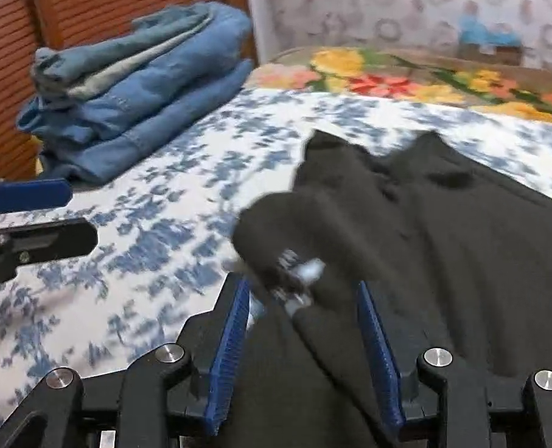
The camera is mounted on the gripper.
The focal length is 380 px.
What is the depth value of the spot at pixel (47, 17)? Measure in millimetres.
713 mm.
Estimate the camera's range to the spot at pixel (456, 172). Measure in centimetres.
26.2 cm.
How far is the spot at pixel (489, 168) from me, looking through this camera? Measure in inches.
10.7 in.
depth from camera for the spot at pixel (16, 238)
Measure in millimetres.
140 mm.
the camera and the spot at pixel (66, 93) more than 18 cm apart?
Yes.
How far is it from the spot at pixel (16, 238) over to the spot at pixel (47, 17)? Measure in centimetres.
90.1 cm.
